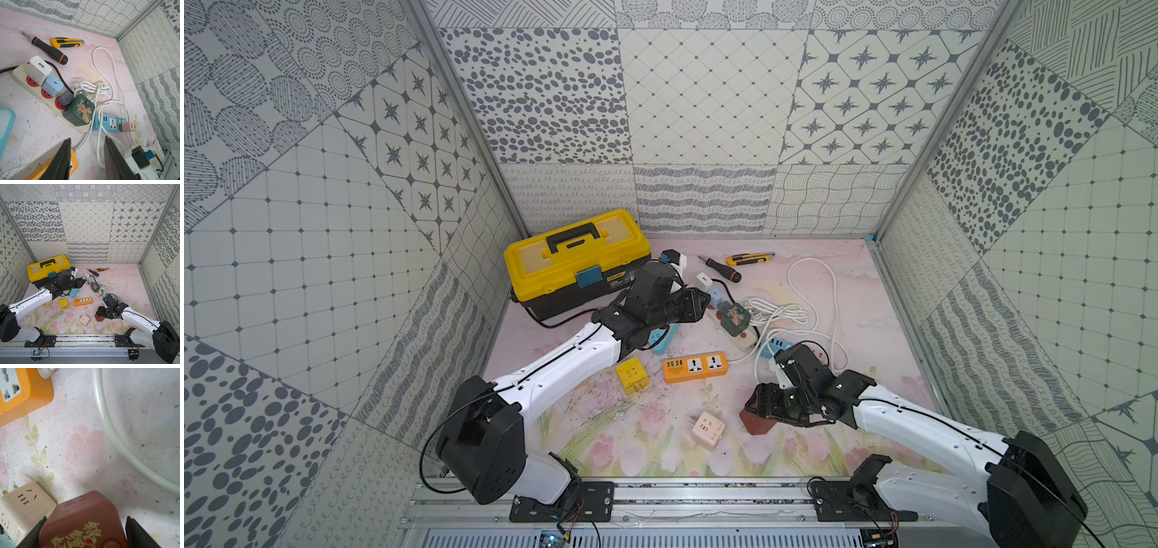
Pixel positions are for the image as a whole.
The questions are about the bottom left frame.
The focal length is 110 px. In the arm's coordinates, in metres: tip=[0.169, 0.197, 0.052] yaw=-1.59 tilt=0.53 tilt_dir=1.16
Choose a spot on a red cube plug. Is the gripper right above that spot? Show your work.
Red cube plug: at (83, 519)
Where the gripper would land: (104, 498)
Offset right in the image ≈ 0.009 m, after correcting for the viewing angle (in raw pixels, the point is left of the landing spot)
Offset up in the image ≈ 0.025 m, after correcting for the viewing angle (in raw pixels, the point is below the landing spot)
Image right, in the arm's axes = (cos(yaw), sin(yaw)) = (cos(-1.59), sin(-1.59)) = (-0.019, -1.000)
Image up, in the arm's axes = (-sin(yaw), cos(yaw)) = (1.000, -0.019)
Move = offset right × image right + offset up × image up = 0.009 × (-0.019, -1.000) + 0.025 × (1.000, -0.019) = (0.025, -0.009) m
New position = tip + move = (0.169, 0.197) + (0.025, -0.009) = (0.194, 0.188) m
Length of the move = √(0.025² + (-0.009)²) = 0.027 m
Lined up (within 0.02 m)? 0.027 ≥ 0.02, so no
